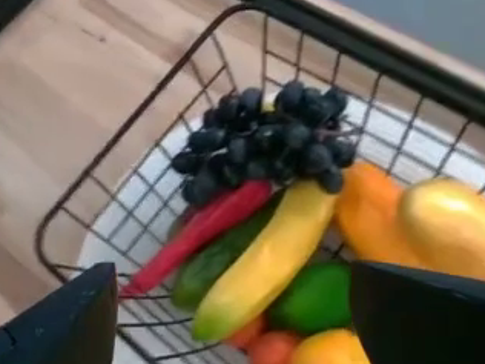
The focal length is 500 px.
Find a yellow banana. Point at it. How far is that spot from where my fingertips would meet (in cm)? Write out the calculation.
Where the fingertips would meet: at (237, 281), depth ~ 10.9 cm
Yellow banana: at (269, 252), depth ~ 32.7 cm
Forward = object depth - fingertip depth = 32.7 - 10.9 = 21.8 cm
Right of the fingertips ~ 4.2 cm
Down from the fingertips ~ 1.8 cm
Distance = sqrt(forward**2 + right**2 + down**2) = sqrt(21.8**2 + 4.2**2 + 1.8**2) = 22.3 cm
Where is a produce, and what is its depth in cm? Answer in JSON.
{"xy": [275, 358], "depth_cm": 33.2}
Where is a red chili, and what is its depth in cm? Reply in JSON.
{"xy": [207, 223], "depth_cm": 36.2}
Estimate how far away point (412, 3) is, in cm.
145.0
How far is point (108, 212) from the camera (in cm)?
44.4
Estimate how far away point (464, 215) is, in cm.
27.0
